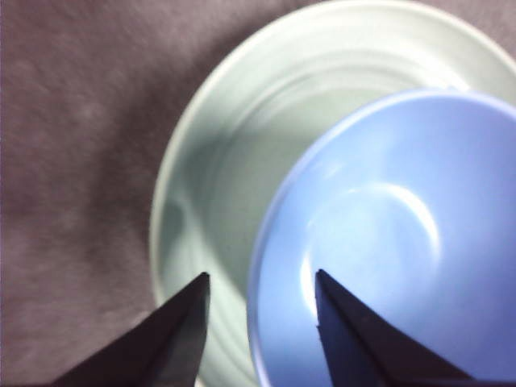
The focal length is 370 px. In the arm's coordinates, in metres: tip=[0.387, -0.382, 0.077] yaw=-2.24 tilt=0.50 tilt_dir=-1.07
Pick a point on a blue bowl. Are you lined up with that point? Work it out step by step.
Blue bowl: at (398, 205)
Where the gripper would land: (260, 278)
Offset right in the image ≈ 0.075 m
Offset up in the image ≈ 0.030 m
Image right, in the arm's axes = (cos(yaw), sin(yaw)) = (cos(-2.24), sin(-2.24)) = (-0.620, -0.784)
Image up, in the arm's axes = (-sin(yaw), cos(yaw)) = (0.784, -0.620)
Move = offset right · image right + offset up · image up = 0.075 · (-0.620, -0.784) + 0.030 · (0.784, -0.620) = (-0.023, -0.077) m
Goal = tip + move = (0.387, -0.382) + (-0.023, -0.077) = (0.364, -0.459) m
Length of the move = √((-0.023)² + (-0.077)²) = 0.080 m
Lined up (within 0.02 m)? 0.080 ≥ 0.02, so no
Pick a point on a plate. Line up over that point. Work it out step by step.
Plate: at (332, 56)
Where the gripper would land: (260, 278)
Offset right in the image ≈ 0.038 m
Offset up in the image ≈ 0.096 m
Image right, in the arm's axes = (cos(yaw), sin(yaw)) = (cos(-2.24), sin(-2.24)) = (-0.620, -0.784)
Image up, in the arm's axes = (-sin(yaw), cos(yaw)) = (0.784, -0.620)
Move = offset right · image right + offset up · image up = 0.038 · (-0.620, -0.784) + 0.096 · (0.784, -0.620) = (0.052, -0.089) m
Goal = tip + move = (0.387, -0.382) + (0.052, -0.089) = (0.439, -0.471) m
Length of the move = √(0.052² + (-0.089)²) = 0.103 m
Lined up already (within 0.02 m)? 0.103 ≥ 0.02, so no
